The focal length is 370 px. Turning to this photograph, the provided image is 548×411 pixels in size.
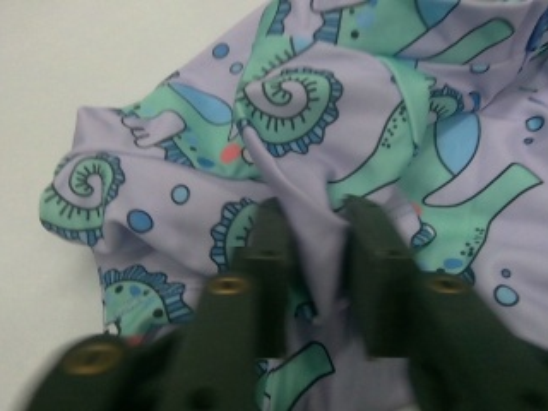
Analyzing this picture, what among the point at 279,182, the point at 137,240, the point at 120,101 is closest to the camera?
the point at 279,182

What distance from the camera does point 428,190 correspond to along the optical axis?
0.110 meters

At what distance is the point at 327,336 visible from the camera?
0.090 metres

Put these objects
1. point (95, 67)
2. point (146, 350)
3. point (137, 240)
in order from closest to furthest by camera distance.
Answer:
point (146, 350)
point (137, 240)
point (95, 67)

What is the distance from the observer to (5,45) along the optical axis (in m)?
0.250

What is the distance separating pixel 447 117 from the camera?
12.3 cm

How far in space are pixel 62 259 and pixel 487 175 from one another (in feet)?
0.502

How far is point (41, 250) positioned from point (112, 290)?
5.6cm

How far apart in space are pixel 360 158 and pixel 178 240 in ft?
0.197

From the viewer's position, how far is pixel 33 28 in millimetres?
257

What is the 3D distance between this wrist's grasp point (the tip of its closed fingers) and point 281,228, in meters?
0.024

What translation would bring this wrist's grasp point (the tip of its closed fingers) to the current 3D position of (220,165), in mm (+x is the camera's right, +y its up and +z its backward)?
(-31, 23, -28)

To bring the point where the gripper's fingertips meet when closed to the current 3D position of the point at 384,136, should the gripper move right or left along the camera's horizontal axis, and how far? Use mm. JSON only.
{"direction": "right", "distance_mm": 22}

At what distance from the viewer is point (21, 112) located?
0.672 feet

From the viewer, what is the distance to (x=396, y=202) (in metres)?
0.112

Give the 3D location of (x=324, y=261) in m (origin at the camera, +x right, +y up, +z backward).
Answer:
(0.013, -0.014, -0.092)

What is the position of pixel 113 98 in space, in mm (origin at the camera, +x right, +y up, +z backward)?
(-84, 56, -196)

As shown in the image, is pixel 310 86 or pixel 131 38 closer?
pixel 310 86

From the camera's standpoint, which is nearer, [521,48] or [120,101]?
[521,48]

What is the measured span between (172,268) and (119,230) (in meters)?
0.022

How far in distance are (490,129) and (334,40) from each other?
0.061 meters

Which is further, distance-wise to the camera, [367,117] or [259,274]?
[367,117]

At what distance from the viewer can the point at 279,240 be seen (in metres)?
0.086

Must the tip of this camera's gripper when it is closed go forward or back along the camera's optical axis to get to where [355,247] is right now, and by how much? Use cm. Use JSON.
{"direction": "back", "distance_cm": 2.7}

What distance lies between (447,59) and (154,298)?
12.2 cm

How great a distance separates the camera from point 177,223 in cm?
11.6

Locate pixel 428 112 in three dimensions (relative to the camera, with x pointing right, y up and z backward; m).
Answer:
(0.049, 0.030, -0.117)
